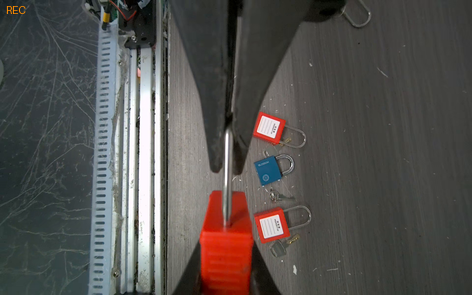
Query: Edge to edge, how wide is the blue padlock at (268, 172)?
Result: 3.7 centimeters
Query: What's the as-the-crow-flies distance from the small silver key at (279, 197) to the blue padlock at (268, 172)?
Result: 4.6 centimeters
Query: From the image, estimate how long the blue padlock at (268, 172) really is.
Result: 6.3 centimeters
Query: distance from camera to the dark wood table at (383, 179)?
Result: 26.3 centimeters
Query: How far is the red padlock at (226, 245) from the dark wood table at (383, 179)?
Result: 32.1 centimeters
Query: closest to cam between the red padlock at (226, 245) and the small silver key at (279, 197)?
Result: The red padlock
